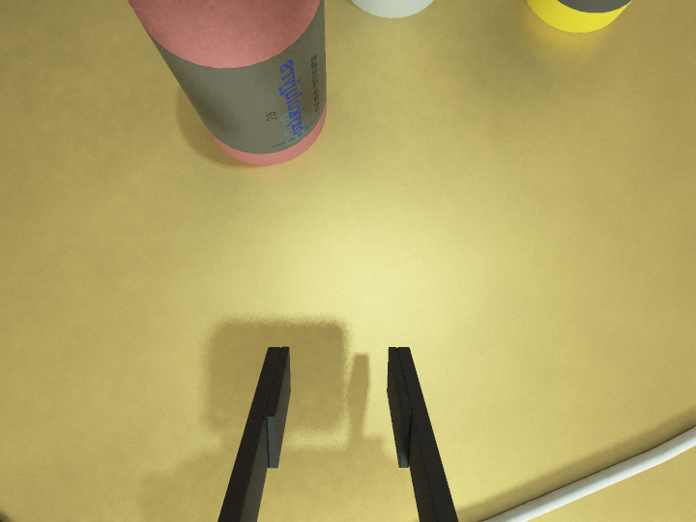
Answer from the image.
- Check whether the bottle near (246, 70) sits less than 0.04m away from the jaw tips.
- No
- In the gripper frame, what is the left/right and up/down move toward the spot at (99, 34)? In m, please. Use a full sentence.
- The alignment correction needed for the spot at (99, 34) in the gripper's own frame is 0.110m left and 0.101m up.
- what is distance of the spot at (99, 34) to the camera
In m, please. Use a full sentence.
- The photo places the spot at (99, 34) at a depth of 0.232m.
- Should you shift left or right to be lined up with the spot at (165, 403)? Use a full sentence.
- With respect to the fingers, the spot at (165, 403) is located on the left.
